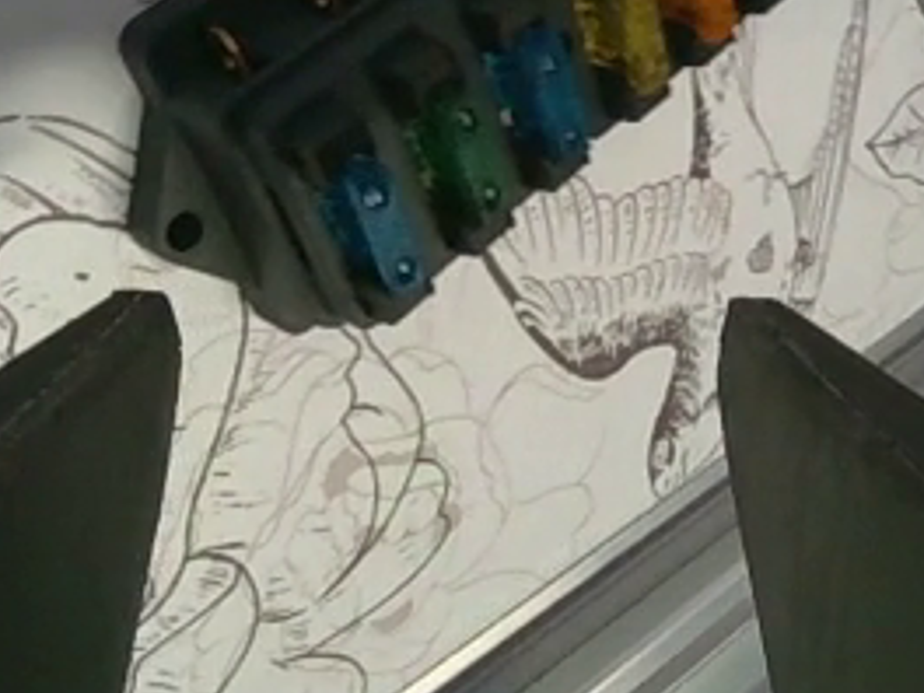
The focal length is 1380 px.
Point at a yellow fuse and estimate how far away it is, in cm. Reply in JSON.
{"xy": [635, 8], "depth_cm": 18.6}
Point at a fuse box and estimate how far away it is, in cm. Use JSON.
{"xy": [414, 54], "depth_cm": 17.1}
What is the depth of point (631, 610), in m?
0.29
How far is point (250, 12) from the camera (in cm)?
17.8
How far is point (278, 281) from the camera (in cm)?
18.7
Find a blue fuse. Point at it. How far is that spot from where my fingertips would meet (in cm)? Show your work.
Where the fingertips would meet: at (402, 320), depth ≈ 15.0 cm
Blue fuse: at (362, 204), depth ≈ 16.6 cm
Forward = object depth − fingertip depth = 16.6 − 15.0 = 1.6 cm
Right of the fingertips ≈ -0.6 cm
Down from the fingertips ≈ -1.2 cm
Distance = √(forward² + right² + down²) = √(1.6² + (-0.6)² + (-1.2)²) = 2.1 cm
